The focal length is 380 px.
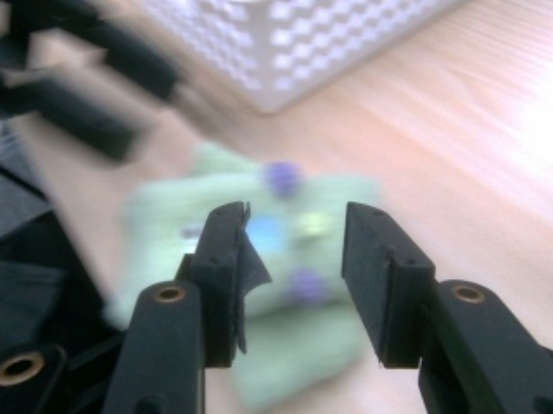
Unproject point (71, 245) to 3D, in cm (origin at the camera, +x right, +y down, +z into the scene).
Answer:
(-16.3, 3.1, 29.2)

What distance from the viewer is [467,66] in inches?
10.36

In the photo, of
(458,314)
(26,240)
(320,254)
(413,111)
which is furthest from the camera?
(26,240)

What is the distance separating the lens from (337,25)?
227mm

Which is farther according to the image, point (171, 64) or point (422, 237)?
point (422, 237)

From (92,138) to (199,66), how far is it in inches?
6.88

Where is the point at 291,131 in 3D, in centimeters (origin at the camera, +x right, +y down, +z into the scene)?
(0.9, -4.8, 24.1)

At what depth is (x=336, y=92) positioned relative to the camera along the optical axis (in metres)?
0.259

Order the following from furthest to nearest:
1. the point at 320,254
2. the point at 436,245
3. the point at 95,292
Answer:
1. the point at 95,292
2. the point at 436,245
3. the point at 320,254

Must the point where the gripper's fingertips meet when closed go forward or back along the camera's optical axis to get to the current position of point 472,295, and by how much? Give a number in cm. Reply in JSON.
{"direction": "back", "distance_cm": 4.2}

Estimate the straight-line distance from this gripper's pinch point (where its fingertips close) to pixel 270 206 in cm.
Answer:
4.3

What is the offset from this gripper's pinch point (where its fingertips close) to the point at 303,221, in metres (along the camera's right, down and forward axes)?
(0.007, 0.000, 0.043)

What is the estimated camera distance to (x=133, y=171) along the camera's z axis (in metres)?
0.232

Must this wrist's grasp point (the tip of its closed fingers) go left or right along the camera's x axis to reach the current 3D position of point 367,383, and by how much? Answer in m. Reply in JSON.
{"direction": "right", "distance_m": 0.033}

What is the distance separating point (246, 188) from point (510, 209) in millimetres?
140

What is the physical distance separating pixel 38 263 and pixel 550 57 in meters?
0.405

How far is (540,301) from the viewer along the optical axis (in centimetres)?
17.0

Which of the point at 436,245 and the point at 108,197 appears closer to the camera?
the point at 436,245

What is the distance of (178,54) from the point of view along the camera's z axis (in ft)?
0.983

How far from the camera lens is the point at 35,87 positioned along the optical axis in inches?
4.88

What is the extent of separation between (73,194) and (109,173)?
0.98 inches

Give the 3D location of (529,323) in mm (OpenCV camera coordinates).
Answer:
(109, 50, 165)

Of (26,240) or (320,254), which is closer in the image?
(320,254)

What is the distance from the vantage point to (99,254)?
20.0 centimetres

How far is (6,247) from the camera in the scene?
1.045 feet

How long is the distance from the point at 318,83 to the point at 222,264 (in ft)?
0.693
